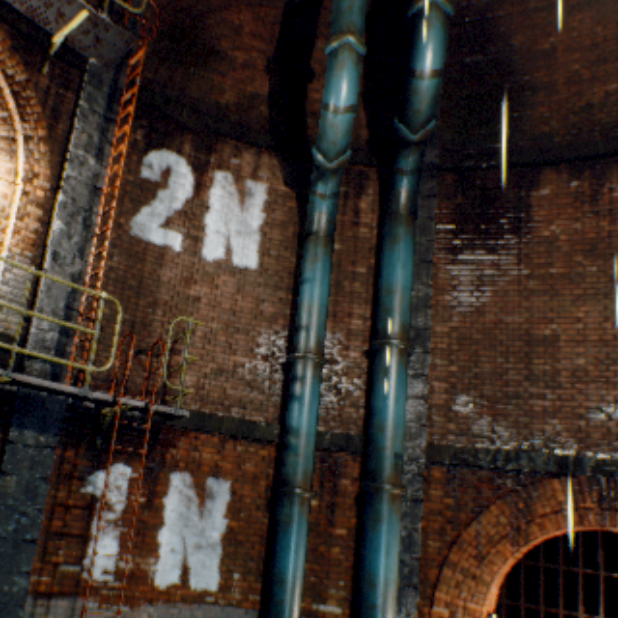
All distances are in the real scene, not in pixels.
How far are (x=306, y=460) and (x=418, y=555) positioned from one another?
2100 millimetres

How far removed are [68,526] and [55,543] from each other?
0.28m

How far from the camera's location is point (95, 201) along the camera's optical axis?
8794mm

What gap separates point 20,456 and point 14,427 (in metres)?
0.38

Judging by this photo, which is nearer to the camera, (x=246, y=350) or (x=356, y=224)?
(x=246, y=350)

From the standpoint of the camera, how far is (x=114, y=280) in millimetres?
8971

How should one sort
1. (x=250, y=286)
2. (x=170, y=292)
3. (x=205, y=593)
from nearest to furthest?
1. (x=205, y=593)
2. (x=170, y=292)
3. (x=250, y=286)

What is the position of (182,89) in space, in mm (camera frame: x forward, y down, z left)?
(10394, -3667, 2183)

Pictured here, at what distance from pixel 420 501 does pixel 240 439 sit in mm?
2801

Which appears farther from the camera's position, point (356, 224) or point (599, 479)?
point (356, 224)

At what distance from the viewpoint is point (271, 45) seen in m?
11.3

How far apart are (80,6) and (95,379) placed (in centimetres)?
511

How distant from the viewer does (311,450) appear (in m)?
9.06

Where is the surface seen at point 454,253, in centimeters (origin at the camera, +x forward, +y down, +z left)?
(1079, -88, -232)

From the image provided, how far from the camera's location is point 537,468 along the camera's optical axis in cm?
935

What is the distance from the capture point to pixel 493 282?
10.5m

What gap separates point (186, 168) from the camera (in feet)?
33.2

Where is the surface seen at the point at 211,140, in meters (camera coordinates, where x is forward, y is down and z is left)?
(10.51, -2.85, 1.71)

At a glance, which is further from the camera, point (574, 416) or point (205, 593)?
point (574, 416)

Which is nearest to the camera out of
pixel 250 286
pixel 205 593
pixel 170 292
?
pixel 205 593

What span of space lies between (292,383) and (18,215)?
4.62 m

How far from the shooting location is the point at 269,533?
9.08 meters

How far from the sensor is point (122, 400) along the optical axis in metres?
7.51
